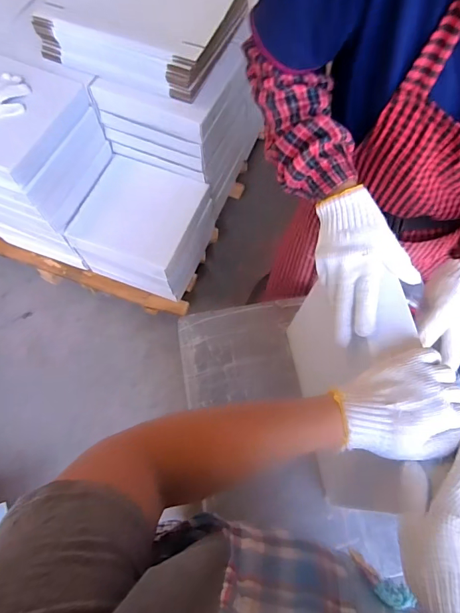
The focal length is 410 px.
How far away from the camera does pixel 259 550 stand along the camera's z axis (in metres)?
0.23

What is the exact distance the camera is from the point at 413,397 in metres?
0.37

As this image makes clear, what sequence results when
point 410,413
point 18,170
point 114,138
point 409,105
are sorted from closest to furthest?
point 410,413 → point 409,105 → point 18,170 → point 114,138

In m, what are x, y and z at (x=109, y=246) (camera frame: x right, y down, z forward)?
(-0.352, -0.176, 1.227)

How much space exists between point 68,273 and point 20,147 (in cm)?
46.2

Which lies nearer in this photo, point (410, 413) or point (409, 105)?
point (410, 413)

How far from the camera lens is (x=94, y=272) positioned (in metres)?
1.35

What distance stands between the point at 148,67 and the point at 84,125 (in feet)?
0.81

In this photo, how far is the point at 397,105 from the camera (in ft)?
1.36

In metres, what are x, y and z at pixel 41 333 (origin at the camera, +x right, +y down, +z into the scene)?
(-0.627, 0.091, 1.407)

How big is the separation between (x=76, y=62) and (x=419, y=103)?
1022mm

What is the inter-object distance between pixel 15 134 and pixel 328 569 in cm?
114.7

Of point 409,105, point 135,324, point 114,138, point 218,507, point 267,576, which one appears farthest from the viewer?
point 135,324

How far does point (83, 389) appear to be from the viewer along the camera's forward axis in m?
1.32

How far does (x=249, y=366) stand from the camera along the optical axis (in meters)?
0.75

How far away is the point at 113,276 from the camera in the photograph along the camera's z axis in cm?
131.7

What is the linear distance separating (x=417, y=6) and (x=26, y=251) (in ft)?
4.44

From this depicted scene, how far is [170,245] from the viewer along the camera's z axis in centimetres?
122.2

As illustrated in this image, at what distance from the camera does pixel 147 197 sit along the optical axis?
1.24 metres

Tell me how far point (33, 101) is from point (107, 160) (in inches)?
9.49

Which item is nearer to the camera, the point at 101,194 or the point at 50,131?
the point at 50,131

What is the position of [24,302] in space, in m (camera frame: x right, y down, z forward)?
(-0.705, -0.014, 1.459)

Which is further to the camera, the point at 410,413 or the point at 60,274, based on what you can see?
the point at 60,274
